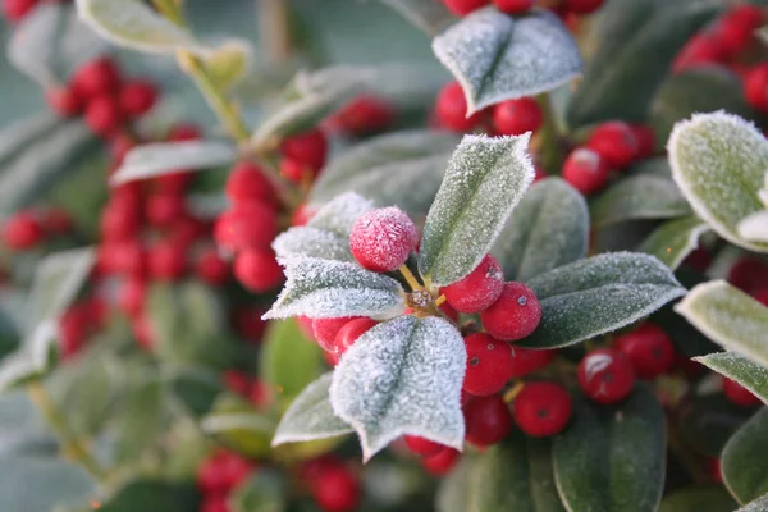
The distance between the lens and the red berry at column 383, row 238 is 0.169 metres.
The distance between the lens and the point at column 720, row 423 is 0.206 metres.
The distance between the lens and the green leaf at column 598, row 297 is 0.177 metres.
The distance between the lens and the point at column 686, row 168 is 0.163 metres.
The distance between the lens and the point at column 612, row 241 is 0.222 metres.
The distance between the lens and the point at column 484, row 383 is 0.175 metres.
